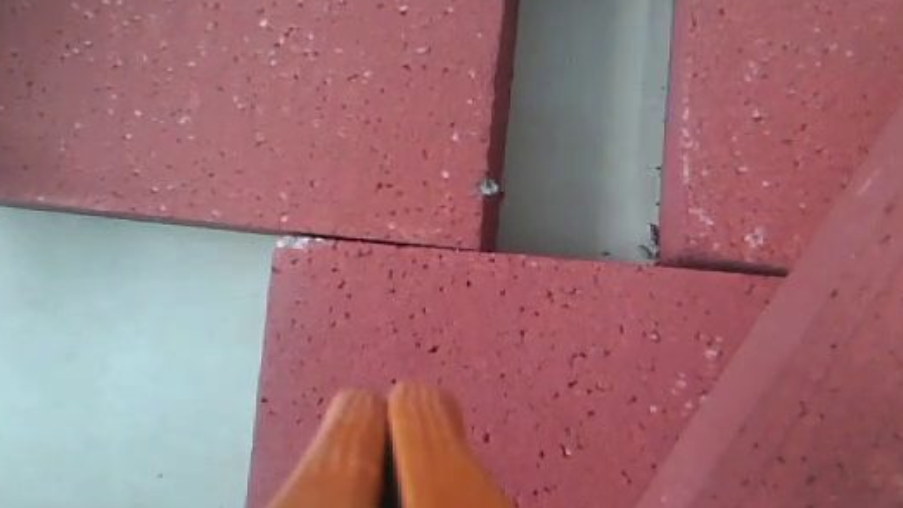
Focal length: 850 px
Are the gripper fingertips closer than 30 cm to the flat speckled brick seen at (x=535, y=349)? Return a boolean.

True

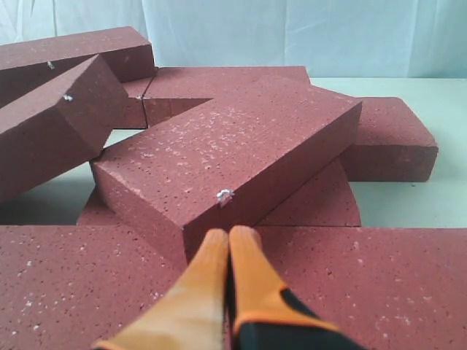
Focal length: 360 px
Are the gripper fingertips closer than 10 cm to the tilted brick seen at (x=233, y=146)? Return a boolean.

False

